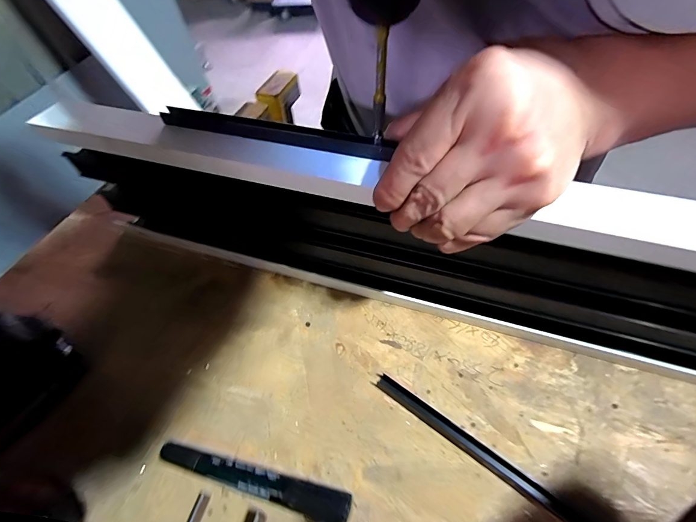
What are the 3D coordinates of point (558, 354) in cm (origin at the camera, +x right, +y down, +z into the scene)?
(17.4, 7.7, 27.4)

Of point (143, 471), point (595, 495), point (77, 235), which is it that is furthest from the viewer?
point (77, 235)

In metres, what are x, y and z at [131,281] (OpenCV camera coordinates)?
(-0.218, 0.021, 0.353)

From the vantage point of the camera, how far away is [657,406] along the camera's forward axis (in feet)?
0.806

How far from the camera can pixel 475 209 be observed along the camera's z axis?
0.168 metres

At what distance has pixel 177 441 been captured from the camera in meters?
0.265

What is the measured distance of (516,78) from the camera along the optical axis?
0.466 feet

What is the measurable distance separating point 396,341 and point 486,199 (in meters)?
0.166

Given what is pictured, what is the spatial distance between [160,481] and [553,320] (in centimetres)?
32.4

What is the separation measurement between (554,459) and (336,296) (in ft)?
0.693

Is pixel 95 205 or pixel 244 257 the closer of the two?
pixel 244 257

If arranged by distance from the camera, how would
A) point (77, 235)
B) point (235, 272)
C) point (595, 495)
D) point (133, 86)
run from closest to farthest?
point (595, 495) < point (235, 272) < point (77, 235) < point (133, 86)

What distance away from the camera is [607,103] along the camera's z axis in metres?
0.176

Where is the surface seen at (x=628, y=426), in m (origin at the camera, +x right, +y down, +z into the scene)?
(0.205, 0.120, 0.238)

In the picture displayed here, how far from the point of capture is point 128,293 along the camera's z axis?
343mm

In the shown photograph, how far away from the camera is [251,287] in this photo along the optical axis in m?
0.335

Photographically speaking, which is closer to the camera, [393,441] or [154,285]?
[393,441]

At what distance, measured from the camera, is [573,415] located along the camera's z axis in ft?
0.813

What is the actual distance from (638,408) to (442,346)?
0.148 metres

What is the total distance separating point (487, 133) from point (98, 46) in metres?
1.378

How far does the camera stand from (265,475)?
0.759ft

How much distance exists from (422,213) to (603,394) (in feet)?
0.705

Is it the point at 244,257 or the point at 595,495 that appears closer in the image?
the point at 595,495
